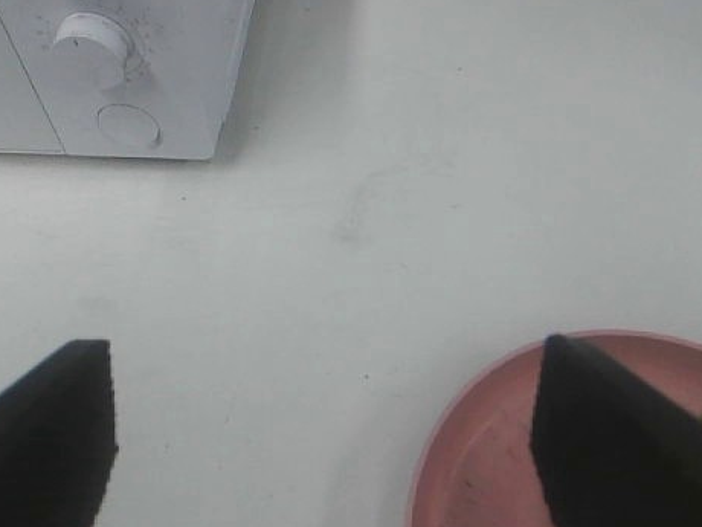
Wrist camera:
**Which image direction, right or left, takes a centred tool toward the pink plate at pixel (490, 469)?
[A] left [B] right**
B

**Nudging the pink plate at pixel (490, 469) so it sits further from the image's vertical centre line means moving it which way, left or right?
[A] left [B] right**
B

